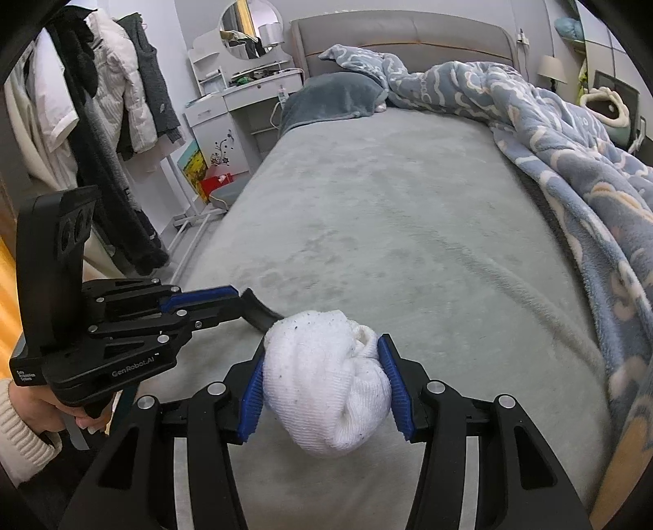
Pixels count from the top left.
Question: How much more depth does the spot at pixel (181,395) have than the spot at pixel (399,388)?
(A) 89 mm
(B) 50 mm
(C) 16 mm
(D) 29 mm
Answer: A

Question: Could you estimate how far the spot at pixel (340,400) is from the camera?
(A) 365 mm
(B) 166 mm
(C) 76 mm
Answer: C

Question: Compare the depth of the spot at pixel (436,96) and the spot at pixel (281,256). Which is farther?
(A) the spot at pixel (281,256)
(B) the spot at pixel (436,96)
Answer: B

